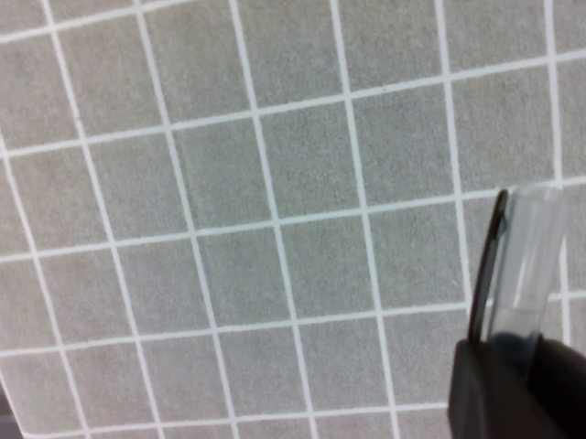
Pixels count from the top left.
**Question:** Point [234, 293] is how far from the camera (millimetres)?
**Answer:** 256 millimetres

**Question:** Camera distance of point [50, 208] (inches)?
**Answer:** 10.1 inches

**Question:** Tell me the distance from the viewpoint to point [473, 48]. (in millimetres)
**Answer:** 216 millimetres

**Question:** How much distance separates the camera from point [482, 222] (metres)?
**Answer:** 0.233 metres

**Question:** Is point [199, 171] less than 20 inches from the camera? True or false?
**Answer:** True

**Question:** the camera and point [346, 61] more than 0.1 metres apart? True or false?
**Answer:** True

